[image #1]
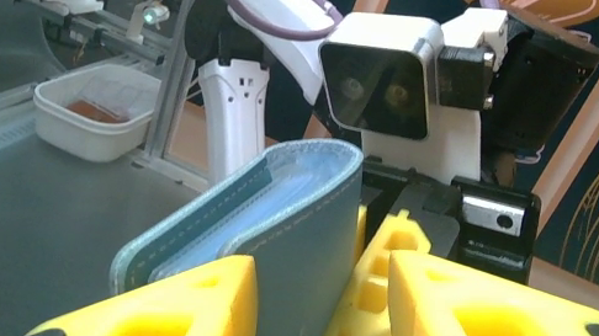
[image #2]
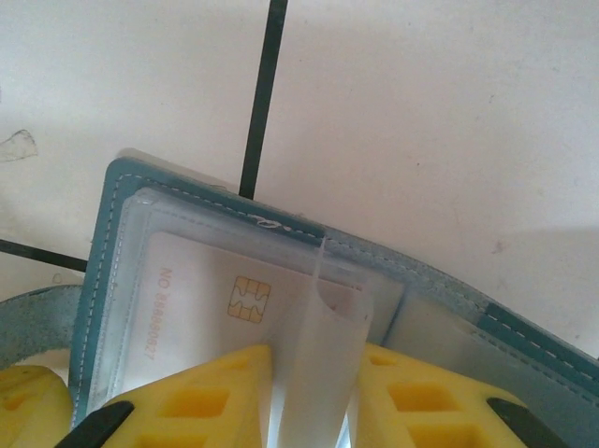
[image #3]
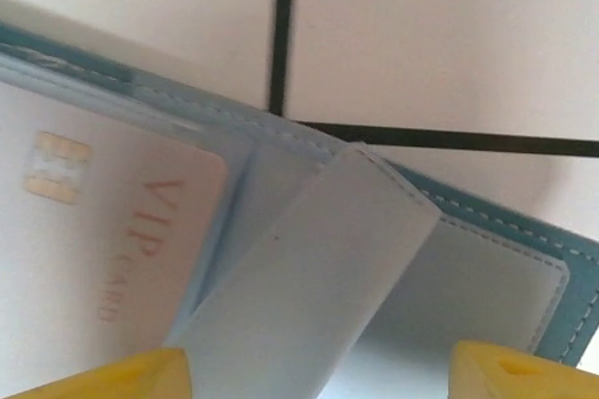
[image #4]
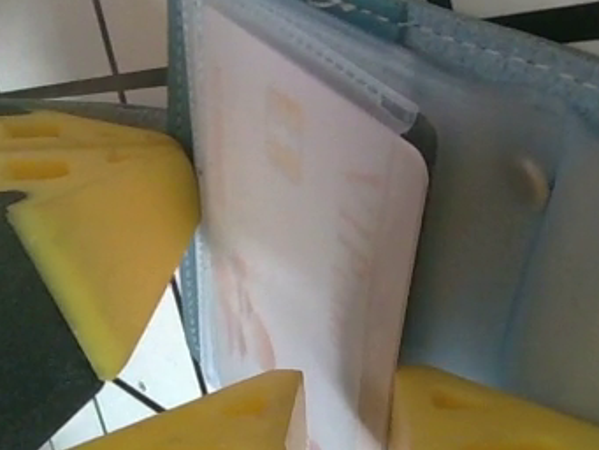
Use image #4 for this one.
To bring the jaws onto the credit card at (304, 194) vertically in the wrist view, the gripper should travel 0.02 m up.
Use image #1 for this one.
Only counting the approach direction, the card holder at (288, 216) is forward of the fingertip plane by 0.01 m.
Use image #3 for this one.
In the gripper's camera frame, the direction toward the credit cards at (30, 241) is up.
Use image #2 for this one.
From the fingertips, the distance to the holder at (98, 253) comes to 0.06 m.
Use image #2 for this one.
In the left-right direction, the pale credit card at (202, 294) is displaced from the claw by 0.03 m left.
